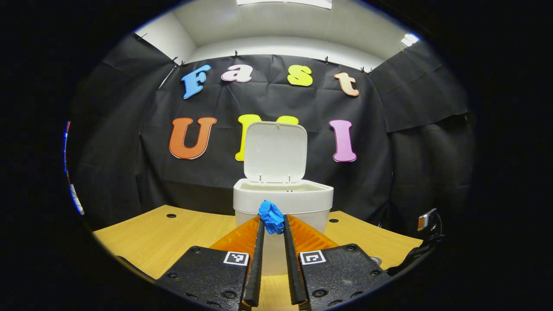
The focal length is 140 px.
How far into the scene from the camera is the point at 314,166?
778mm

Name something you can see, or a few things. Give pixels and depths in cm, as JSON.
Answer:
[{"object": "open bin", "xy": [283, 196], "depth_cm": 20.5}]

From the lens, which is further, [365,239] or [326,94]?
[326,94]

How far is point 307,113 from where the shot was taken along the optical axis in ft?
2.632

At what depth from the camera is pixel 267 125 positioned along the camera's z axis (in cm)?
39.7

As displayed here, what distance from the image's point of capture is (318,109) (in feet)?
2.642

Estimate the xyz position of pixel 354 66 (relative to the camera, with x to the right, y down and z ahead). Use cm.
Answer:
(69.5, -89.1, 79.1)

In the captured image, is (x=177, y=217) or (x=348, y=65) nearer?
(x=177, y=217)

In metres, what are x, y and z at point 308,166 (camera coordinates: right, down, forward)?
(0.197, 0.058, 0.780)

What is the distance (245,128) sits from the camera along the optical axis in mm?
754

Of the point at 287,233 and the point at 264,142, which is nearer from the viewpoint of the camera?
the point at 287,233

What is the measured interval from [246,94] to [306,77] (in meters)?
0.463

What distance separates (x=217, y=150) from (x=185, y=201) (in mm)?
408

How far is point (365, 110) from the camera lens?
29.75 inches

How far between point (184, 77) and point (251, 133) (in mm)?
934

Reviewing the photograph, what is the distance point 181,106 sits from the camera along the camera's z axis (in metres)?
0.711

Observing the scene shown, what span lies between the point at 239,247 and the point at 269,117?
78.0 centimetres

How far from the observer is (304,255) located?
0.064 meters
